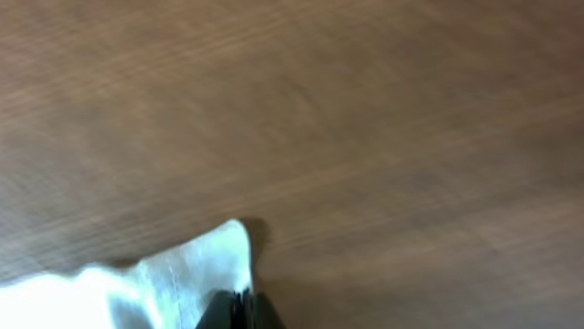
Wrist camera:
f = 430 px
How far from the camera would you say point (434, 239) is? No need to be exact. around 106 mm
What depth does the camera see point (139, 280) at? No need to be exact. around 103 mm
I want to know how far point (90, 12) is from point (99, 297). No need to be exact. around 82 mm
What's the straight distance from point (160, 38) over to point (434, 239)? No need to be exact. around 89 mm
